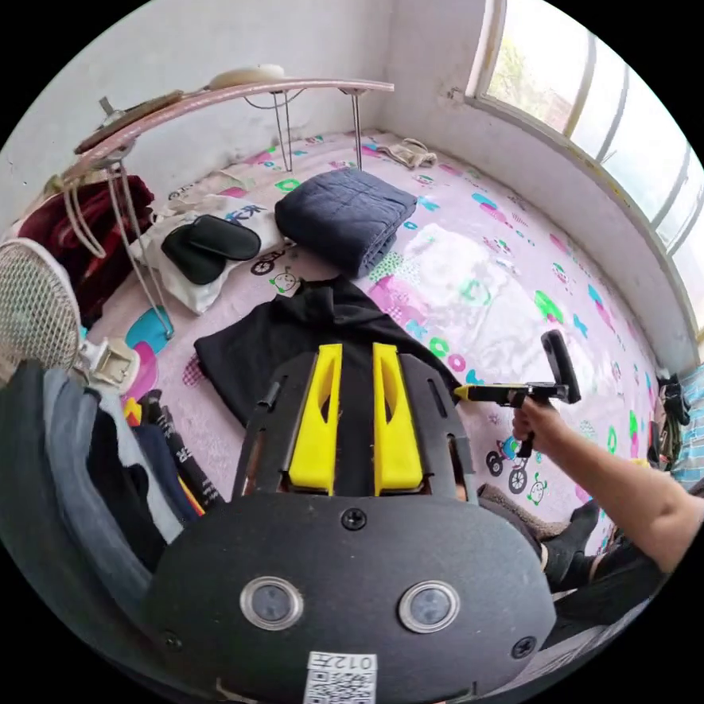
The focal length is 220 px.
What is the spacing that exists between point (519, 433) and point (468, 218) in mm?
763

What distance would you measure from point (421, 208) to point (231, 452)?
0.867 m

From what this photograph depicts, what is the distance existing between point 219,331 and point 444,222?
0.736 m

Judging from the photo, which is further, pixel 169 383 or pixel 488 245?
pixel 488 245

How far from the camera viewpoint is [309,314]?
1.340 feet

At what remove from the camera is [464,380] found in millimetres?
417

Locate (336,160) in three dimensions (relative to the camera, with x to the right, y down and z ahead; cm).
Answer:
(-6.9, -88.6, 81.2)

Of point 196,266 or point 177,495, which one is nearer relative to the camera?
point 177,495

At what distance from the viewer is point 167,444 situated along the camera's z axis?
0.266m

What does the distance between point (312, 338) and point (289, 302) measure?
0.083m

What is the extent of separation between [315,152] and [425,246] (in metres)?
0.852

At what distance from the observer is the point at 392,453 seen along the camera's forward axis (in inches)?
2.74

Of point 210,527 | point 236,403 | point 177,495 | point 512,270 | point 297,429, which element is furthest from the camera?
point 512,270

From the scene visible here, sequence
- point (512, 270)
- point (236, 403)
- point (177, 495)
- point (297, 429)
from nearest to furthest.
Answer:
1. point (297, 429)
2. point (177, 495)
3. point (236, 403)
4. point (512, 270)

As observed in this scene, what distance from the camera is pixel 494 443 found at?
370mm

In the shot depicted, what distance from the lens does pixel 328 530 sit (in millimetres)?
44

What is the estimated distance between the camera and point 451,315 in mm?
480

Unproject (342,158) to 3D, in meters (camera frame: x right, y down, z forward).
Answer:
(-0.040, -0.911, 0.826)

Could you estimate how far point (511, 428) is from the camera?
0.385m

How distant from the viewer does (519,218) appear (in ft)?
2.618

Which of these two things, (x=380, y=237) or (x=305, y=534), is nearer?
(x=305, y=534)

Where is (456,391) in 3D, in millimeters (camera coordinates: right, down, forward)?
(190, 72, 380)

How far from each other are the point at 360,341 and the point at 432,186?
83.9 cm
